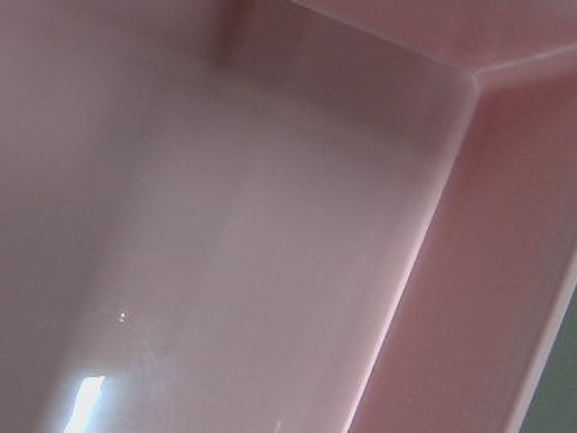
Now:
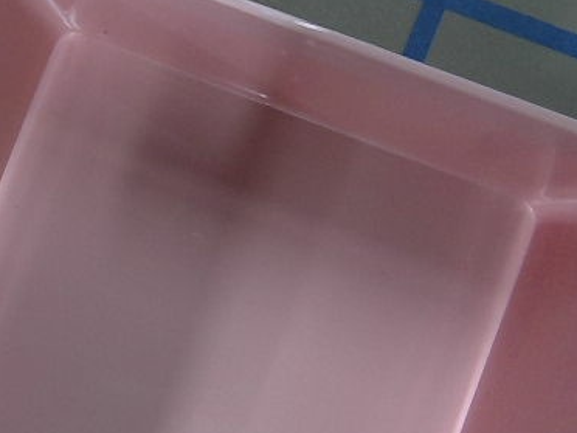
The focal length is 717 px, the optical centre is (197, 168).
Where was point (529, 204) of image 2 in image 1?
[475, 74]
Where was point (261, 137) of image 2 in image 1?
[217, 6]
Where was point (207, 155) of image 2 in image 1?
[163, 23]
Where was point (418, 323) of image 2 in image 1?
[365, 190]
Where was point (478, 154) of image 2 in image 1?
[429, 17]
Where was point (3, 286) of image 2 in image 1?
out of view
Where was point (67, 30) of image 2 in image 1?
out of view
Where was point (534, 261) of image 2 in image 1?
[476, 130]
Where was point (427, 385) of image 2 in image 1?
[372, 249]
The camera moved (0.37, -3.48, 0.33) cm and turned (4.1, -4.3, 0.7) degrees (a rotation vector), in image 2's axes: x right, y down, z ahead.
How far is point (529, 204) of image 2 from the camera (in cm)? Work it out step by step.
In image 1: (475, 74)
Lens distortion: small
With the camera's turn undone = (475, 74) rotated by (-4.1, 4.3, -0.7) degrees = (536, 120)
Parallax in y = 120 - 204 = -84 px
Pixels from centre = 120 - 168 = -48 px
Depth = (focal length · move down - pixels from centre · move ahead) / parallax = (717 · (-3.48) - (-48) · 0.33) / (-84) = (-2495.16 - (-15.84)) / (-84) = -2479.32 / (-84) = 29.5 cm
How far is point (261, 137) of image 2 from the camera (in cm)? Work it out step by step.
In image 1: (217, 6)
Lens distortion: small
With the camera's turn undone = (217, 6) rotated by (-4.1, 4.3, -0.7) degrees = (269, 58)
Parallax in y = 58 - 137 = -79 px
Pixels from centre = 58 - 168 = -110 px
Depth = (focal length · move down - pixels from centre · move ahead) / parallax = (717 · (-3.48) - (-110) · 0.33) / (-79) = (-2495.16 - (-36.3)) / (-79) = -2458.86 / (-79) = 31.1 cm
